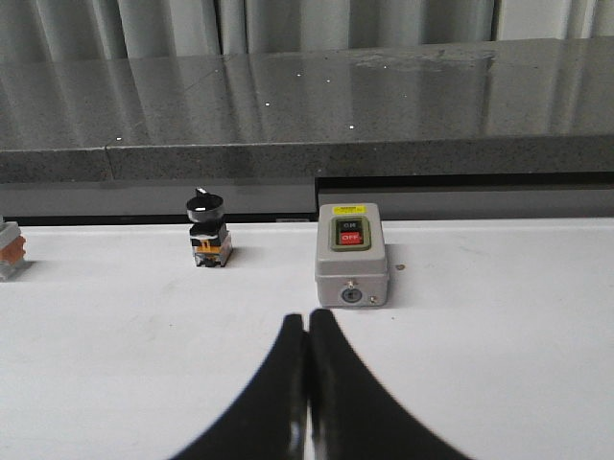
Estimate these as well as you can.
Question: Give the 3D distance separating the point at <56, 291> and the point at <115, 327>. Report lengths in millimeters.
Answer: about 91 millimeters

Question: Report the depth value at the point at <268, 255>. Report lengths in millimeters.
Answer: about 480 millimeters

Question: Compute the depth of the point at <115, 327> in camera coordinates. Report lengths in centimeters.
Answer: about 39.4 centimeters

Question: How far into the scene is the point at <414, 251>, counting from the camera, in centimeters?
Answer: about 46.9 centimeters

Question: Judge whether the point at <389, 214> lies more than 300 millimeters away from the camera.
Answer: yes

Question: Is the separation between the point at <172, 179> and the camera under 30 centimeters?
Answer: no

